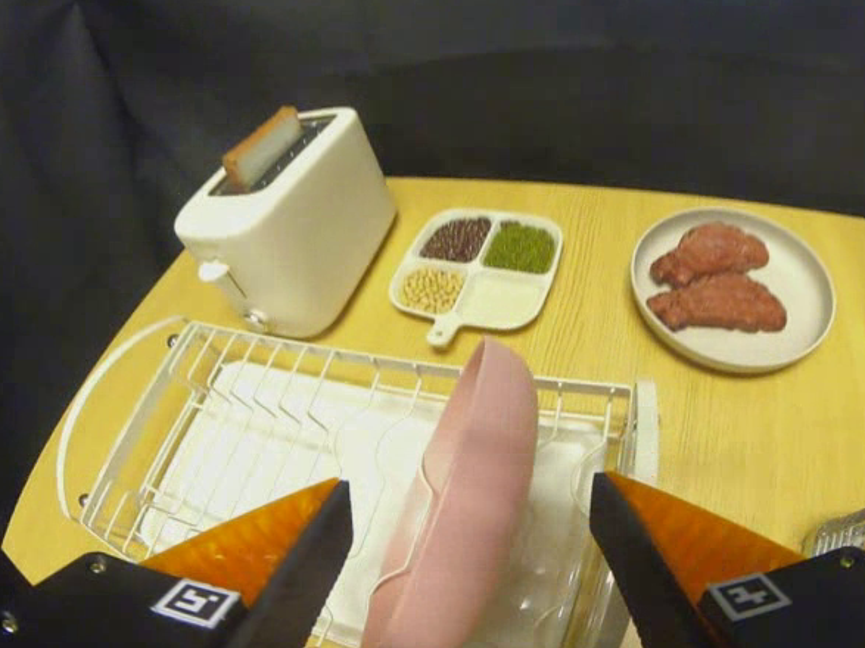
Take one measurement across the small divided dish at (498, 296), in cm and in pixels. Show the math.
True span ≈ 18.8 cm
Edge pixels: (389, 293), (563, 247)
Apparent span = √((563 − 389)² + (293 − 247)²) = 180 px
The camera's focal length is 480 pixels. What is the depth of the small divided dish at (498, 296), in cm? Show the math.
Distance = focal length × true span / apparent span = 480 × 18.8 / 180 = 50.1 cm
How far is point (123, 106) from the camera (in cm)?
68.0
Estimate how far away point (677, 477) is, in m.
0.31
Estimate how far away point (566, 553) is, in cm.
27.5
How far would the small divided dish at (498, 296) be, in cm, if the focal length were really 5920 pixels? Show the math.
Distance = focal length × true span / apparent span = 5920 × 18.8 / 180 = 618.3 cm
